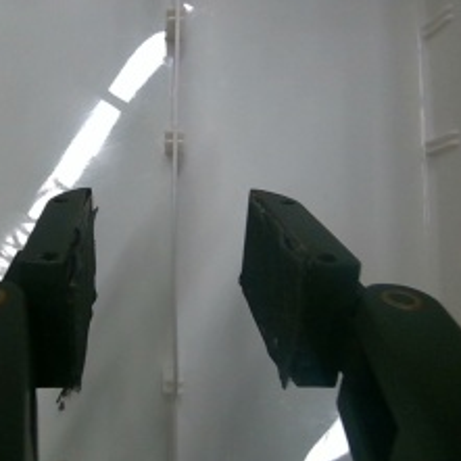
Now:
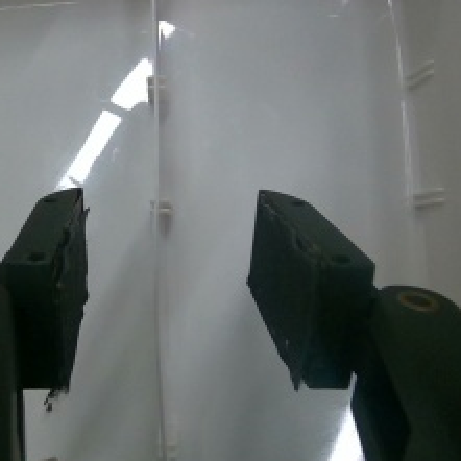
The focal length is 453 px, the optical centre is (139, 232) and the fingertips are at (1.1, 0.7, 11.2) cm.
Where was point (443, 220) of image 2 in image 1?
[457, 164]
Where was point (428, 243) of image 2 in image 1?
[441, 191]
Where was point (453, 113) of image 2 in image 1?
out of view
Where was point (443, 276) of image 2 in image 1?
[455, 223]
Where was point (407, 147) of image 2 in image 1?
[422, 95]
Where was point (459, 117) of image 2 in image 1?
out of view
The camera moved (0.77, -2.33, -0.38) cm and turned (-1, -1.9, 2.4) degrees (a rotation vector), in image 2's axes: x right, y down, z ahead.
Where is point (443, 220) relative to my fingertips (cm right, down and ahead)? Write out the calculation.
Match in image 1: (457, 164)
Lens distortion: small
Corrected for the turn = (457, 164) rotated by (1, 1.9, -2.4) degrees = (478, 140)
Disparity in y = 140 - 220 = -80 px
Pixels from centre = 140 - 232 = -92 px
Depth = (focal length * move down - pixels from centre * move ahead) / disparity = (453 * (-2.33) - (-92) * (-0.38)) / (-80) = (-1055.49 - 34.96) / (-80) = -1090.45 / (-80) = 13.6 cm
Right of the camera = (x - centre x) * depth / focal length = (443 - 139) * 13.6 / 453 = 9.1 cm
Down from the camera = (y - centre y) * depth / focal length = (220 - 232) * 13.6 / 453 = -0.4 cm
Offset = (right, down, depth) - fingertips = (9.1, -0.4, 13.6) - (1.1, 0.7, 11.2) = (8.0, -1.1, 2.4) cm
Would the fingertips close on that exact spot? no
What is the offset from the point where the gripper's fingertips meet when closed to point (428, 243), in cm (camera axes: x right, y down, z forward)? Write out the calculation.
Match in image 1: (441, 191)
Lens distortion: small
Corrected for the turn = (441, 191) rotated by (1, 1.9, -2.4) degrees = (462, 169)
Disparity in y = 169 - 243 = -74 px
Pixels from centre = 169 - 232 = -63 px
Depth = (focal length * move down - pixels from centre * move ahead) / disparity = (453 * (-2.33) - (-63) * (-0.38)) / (-74) = (-1055.49 - 23.94) / (-74) = -1079.43 / (-74) = 14.6 cm
Right of the camera = (x - centre x) * depth / focal length = (428 - 139) * 14.6 / 453 = 9.3 cm
Down from the camera = (y - centre y) * depth / focal length = (243 - 232) * 14.6 / 453 = 0.4 cm
Offset = (right, down, depth) - fingertips = (9.3, 0.4, 14.6) - (1.1, 0.7, 11.2) = (8.2, -0.3, 3.4) cm
Would the fingertips close on that exact spot? no
